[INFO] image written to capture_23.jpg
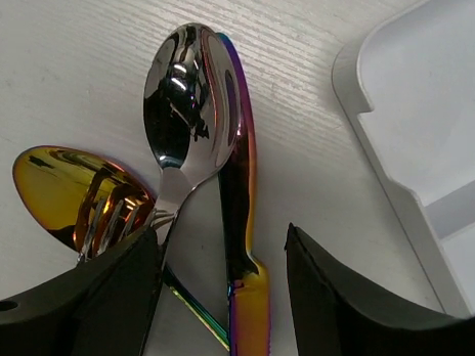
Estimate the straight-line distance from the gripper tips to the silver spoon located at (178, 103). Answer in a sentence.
From the end effector fingertips to the silver spoon located at (178, 103) it is 2.0 inches.

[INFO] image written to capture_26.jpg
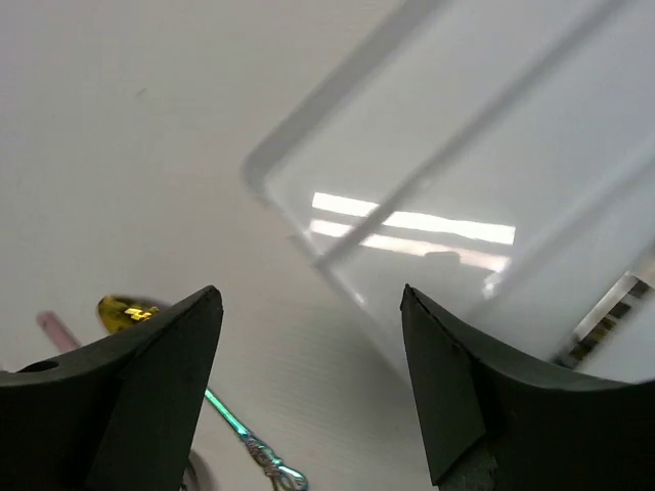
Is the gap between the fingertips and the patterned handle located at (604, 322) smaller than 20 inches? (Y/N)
Y.

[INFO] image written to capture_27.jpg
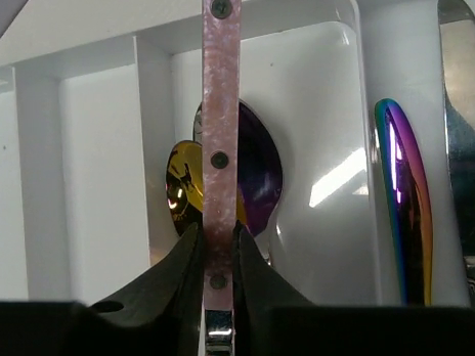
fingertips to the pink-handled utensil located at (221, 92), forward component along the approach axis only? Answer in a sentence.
Counting only the direction the gripper points, the pink-handled utensil located at (221, 92) is ahead of the jaw tips by 0.9 inches.

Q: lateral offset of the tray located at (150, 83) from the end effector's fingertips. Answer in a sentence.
For the fingers to line up with the tray located at (150, 83), the hand should shift 1.5 inches left.

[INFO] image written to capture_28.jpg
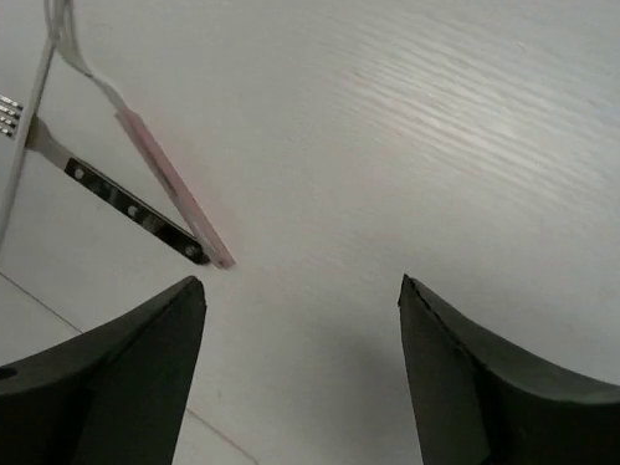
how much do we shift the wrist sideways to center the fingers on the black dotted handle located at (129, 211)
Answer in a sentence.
To line the gripper up with the black dotted handle located at (129, 211), it needs to move 4.6 inches left.

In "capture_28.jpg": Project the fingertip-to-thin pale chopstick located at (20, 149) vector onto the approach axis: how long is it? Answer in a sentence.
The along-axis distance from the fingertips to the thin pale chopstick located at (20, 149) works out to 7.0 inches.

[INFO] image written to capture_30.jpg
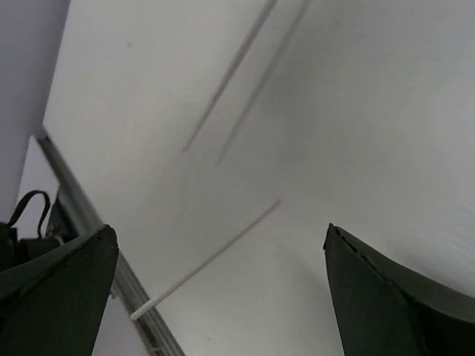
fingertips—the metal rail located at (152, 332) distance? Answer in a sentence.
The separation between the fingertips and the metal rail located at (152, 332) measures 11.4 inches.

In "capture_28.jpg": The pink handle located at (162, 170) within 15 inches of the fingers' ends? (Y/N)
Y.

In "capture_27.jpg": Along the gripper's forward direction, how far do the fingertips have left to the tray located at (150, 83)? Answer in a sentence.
The fingertips would draw even with the tray located at (150, 83) after a forward move of 3.5 inches.

